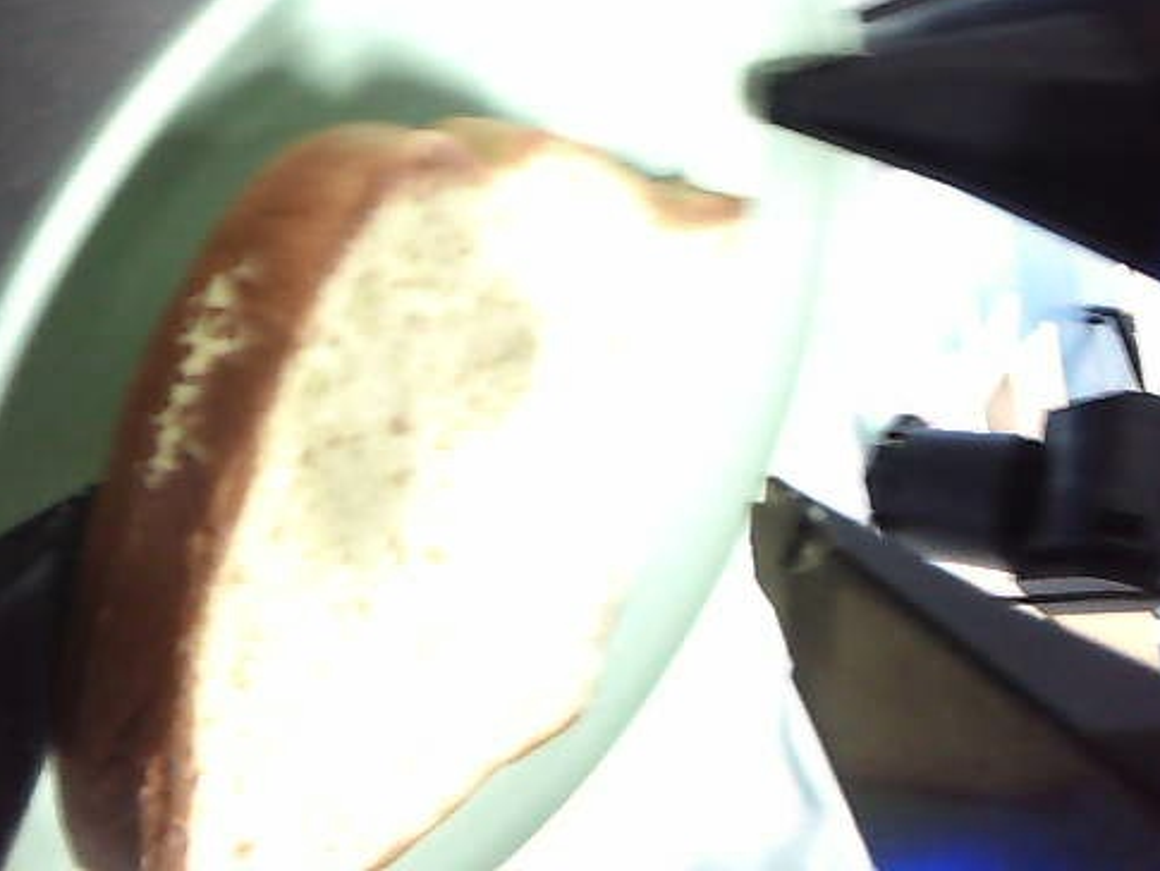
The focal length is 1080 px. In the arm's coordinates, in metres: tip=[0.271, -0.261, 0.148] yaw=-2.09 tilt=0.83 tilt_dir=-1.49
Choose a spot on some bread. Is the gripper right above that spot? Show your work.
Bread: at (371, 515)
Going straight down, the gripper lands at: (433, 517)
Error right in the image ≈ -0.015 m
Error up in the image ≈ 0.003 m
Image right, in the arm's axes = (cos(yaw), sin(yaw)) = (cos(-2.09), sin(-2.09)) = (-0.496, -0.868)
Image up, in the arm's axes = (-sin(yaw), cos(yaw)) = (0.868, -0.496)
Move = error right · image right + error up · image up = -0.015 · (-0.496, -0.868) + 0.003 · (0.868, -0.496) = (0.010, 0.012) m
Goal = tip + move = (0.271, -0.261) + (0.010, 0.012) = (0.281, -0.249) m
Length of the move = √(0.010² + 0.012²) = 0.016 m
Lined up (within 0.02 m)? 0.016 < 0.02, so yes
